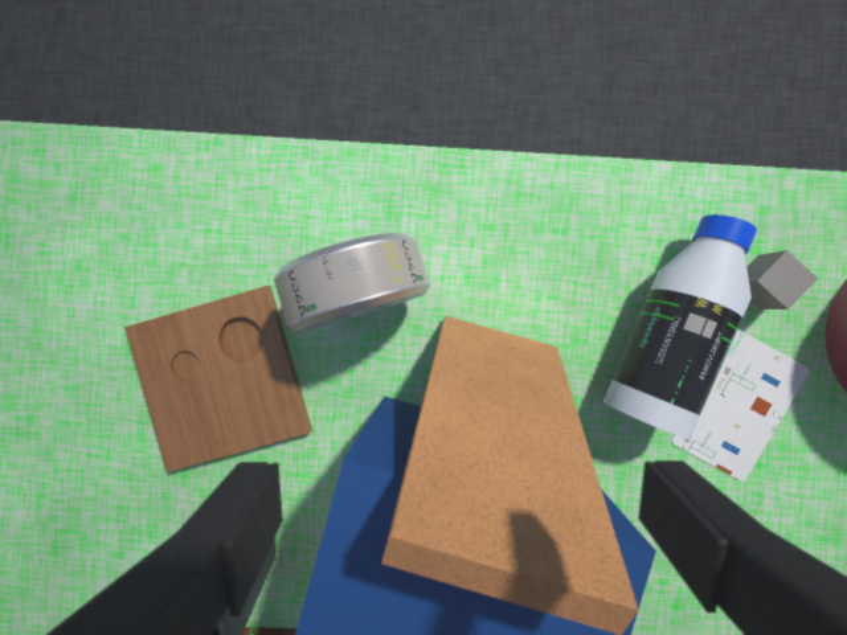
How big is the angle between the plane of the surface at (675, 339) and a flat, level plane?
30°
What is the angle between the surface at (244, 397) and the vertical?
90°
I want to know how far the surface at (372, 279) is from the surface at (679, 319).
17.2cm
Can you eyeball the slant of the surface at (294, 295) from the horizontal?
37°
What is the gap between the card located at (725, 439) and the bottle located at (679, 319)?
1.7cm
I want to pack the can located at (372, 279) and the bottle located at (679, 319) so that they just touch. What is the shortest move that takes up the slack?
12.6cm
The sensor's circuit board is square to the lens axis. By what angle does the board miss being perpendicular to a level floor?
87°
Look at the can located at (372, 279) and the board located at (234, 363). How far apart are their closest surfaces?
2.9cm
